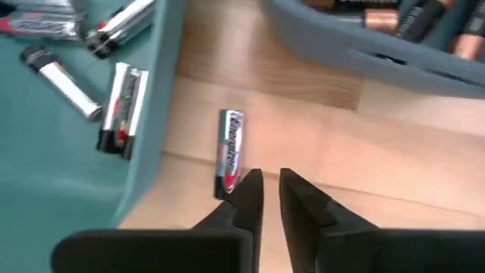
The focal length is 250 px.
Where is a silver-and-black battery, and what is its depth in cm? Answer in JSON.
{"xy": [38, 58], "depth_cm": 13.1}
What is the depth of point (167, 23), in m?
0.099
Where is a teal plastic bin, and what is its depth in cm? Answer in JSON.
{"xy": [73, 189], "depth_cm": 14.7}
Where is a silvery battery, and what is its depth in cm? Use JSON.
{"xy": [24, 25], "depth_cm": 13.1}
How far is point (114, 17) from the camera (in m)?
0.126
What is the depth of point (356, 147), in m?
0.141
